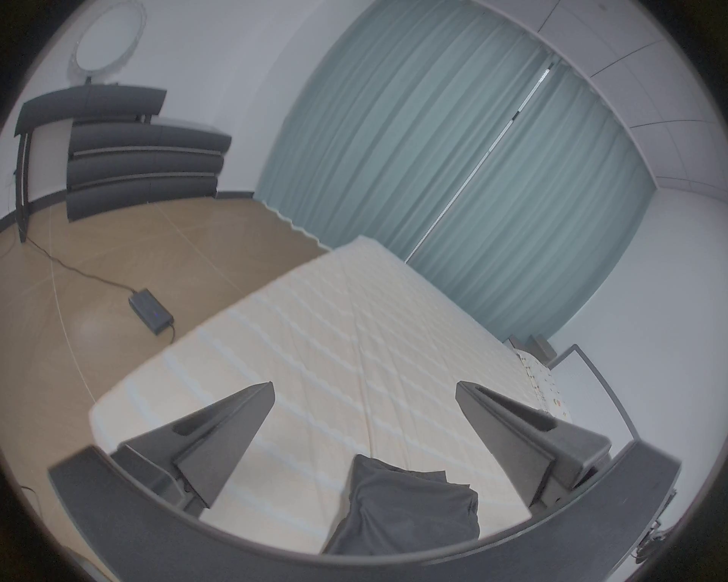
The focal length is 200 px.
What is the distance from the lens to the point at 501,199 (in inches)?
48.00

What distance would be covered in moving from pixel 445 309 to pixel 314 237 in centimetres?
131.1

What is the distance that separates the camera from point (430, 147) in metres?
1.222

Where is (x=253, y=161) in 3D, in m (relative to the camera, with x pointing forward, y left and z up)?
(1.464, 1.003, 1.206)

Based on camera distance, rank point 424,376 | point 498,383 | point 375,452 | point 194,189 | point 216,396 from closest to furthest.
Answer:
point 216,396, point 375,452, point 424,376, point 498,383, point 194,189

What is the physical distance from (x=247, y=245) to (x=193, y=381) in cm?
122.2

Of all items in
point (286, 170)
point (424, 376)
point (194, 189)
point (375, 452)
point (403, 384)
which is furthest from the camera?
point (286, 170)

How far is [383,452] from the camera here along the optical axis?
29.9cm

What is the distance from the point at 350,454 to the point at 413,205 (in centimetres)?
155.9

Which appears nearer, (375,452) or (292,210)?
(375,452)

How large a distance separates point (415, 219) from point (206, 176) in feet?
5.715

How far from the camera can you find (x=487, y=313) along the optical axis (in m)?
1.587

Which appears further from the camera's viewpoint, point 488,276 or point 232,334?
point 488,276

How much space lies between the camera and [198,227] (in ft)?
3.381

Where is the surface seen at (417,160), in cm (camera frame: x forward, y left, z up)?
(129.0, -41.9, 99.6)

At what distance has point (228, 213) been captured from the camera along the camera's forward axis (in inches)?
53.47

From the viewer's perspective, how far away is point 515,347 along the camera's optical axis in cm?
154.7

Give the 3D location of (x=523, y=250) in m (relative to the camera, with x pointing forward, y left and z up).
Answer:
(1.300, -1.306, 0.338)

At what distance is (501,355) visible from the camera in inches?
43.12

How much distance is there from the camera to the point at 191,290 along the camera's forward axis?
0.729 m

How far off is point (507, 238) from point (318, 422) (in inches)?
67.70

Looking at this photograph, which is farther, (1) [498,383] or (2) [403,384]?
(1) [498,383]

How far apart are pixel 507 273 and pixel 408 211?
96.8 cm
